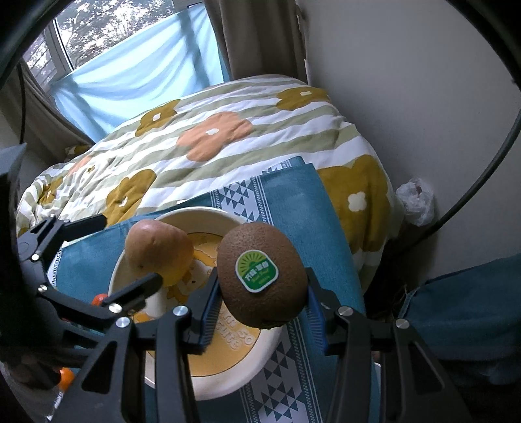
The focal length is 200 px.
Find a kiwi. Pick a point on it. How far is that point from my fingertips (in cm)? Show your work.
Where the fingertips would meet: at (263, 277), depth ≈ 12.9 cm
Kiwi: at (262, 273), depth ≈ 9.4 cm
Ahead = object depth - fingertip depth = 9.4 - 12.9 = -3.5 cm
Right of the fingertips ≈ -0.1 cm
Down from the fingertips ≈ -1.2 cm
Total distance = sqrt(ahead^2 + right^2 + down^2) = sqrt((-3.5)^2 + (-0.1)^2 + (-1.2)^2) = 3.7 cm
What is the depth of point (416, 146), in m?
0.486
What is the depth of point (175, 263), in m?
0.161
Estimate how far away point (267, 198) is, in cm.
24.3
